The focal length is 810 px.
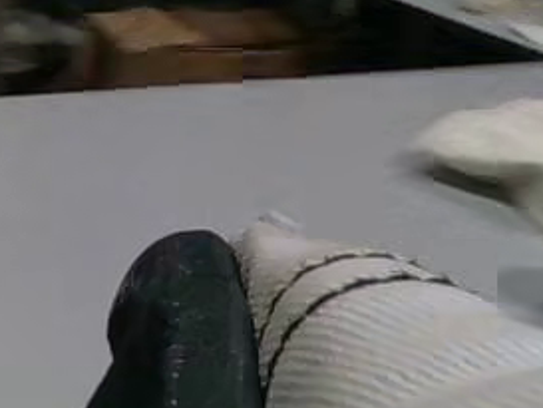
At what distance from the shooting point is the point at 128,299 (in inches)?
3.12

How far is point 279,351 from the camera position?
0.07 metres

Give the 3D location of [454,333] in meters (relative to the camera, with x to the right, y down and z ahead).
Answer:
(0.014, 0.010, 0.066)

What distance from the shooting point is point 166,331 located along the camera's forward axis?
0.07 meters

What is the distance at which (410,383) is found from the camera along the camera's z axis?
0.06 m

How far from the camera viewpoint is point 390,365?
0.06 metres

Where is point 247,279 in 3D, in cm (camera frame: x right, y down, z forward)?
(-0.2, 0.8, 8.2)

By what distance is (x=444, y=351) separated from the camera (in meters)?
0.06

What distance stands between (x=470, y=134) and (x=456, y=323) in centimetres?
62.7

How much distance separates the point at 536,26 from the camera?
45.91 inches

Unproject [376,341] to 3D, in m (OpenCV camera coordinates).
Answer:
(0.008, 0.011, 0.065)

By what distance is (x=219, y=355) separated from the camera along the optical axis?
0.07 metres

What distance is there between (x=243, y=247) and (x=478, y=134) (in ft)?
2.00

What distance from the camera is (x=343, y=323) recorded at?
2.66 inches
